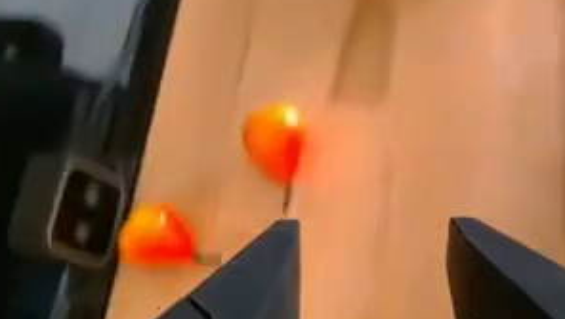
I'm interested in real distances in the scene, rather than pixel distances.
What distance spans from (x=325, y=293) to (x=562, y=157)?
0.124 metres

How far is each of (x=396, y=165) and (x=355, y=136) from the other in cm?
2.6

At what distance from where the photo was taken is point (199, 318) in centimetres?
7.0

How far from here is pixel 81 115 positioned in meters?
0.330

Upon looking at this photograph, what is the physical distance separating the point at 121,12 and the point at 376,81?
21.7 centimetres

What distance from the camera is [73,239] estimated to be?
301 millimetres

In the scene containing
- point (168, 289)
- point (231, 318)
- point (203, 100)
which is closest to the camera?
point (231, 318)

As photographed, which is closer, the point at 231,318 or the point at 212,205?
the point at 231,318

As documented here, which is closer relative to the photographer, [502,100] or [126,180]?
[502,100]

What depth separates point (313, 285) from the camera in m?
0.291

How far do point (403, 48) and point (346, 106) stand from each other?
0.140 feet

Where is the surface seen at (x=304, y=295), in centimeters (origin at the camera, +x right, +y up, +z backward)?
(1.1, -6.3, -29.1)

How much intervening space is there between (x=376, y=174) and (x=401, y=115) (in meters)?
0.033

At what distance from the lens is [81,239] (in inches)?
11.97

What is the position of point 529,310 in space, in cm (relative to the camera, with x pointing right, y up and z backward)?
(2.9, -1.8, -7.2)

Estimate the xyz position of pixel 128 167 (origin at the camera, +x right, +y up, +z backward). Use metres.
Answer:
(-0.083, -0.004, -0.346)

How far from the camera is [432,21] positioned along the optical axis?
317 mm

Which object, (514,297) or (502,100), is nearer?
(514,297)

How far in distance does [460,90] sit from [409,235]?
0.076 m

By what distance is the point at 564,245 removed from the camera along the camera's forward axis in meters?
0.260

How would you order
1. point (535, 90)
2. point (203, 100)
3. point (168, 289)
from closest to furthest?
point (535, 90)
point (168, 289)
point (203, 100)

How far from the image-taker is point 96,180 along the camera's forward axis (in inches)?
12.30

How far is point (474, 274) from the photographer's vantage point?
90 mm
